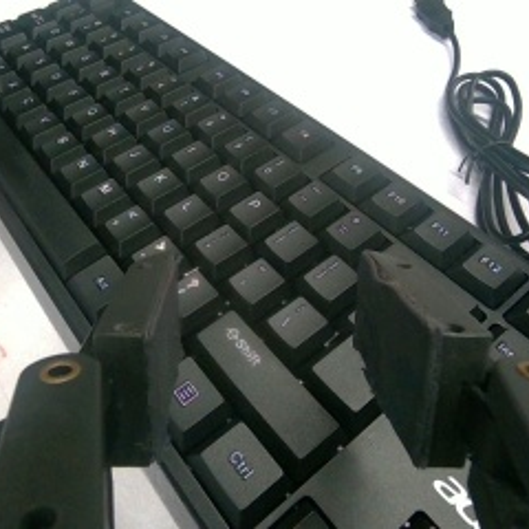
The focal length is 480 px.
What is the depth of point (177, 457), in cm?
12.5
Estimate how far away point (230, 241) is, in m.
0.161
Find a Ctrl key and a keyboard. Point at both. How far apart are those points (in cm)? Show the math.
Ctrl key: at (239, 470), depth ~ 11.8 cm
Keyboard: at (144, 155), depth ~ 19.0 cm
Gap across the image ~ 10.1 cm
Depth gap = 19.0 - 11.8 = 7.2 cm
Total distance = sqrt(gap across the image**2 + depth gap**2) = sqrt(10.1**2 + 7.2**2) = 12.4 cm
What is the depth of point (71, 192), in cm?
18.4
